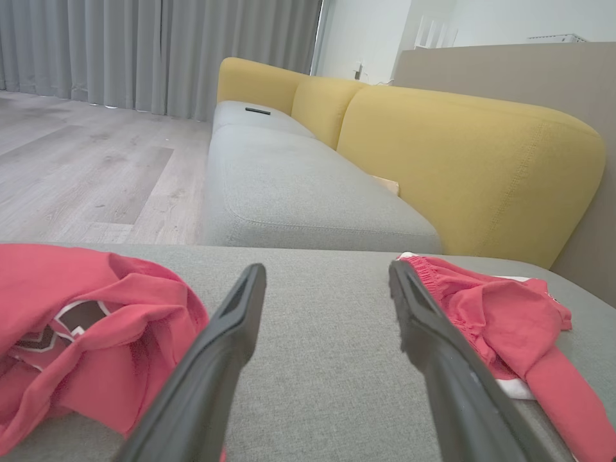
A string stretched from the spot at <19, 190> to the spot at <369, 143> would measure 139.7 centimeters.
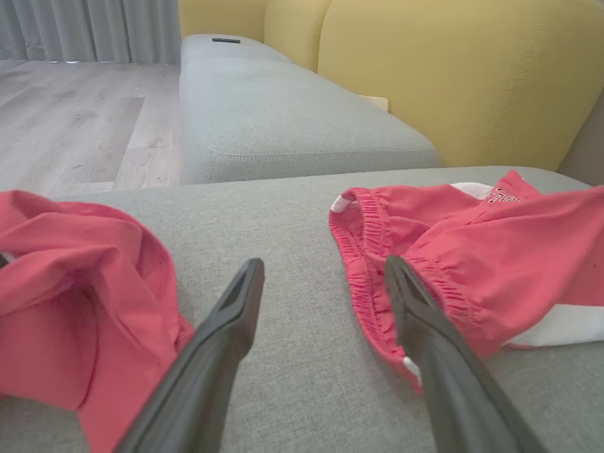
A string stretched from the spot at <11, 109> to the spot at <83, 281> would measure 219.9 centimeters.
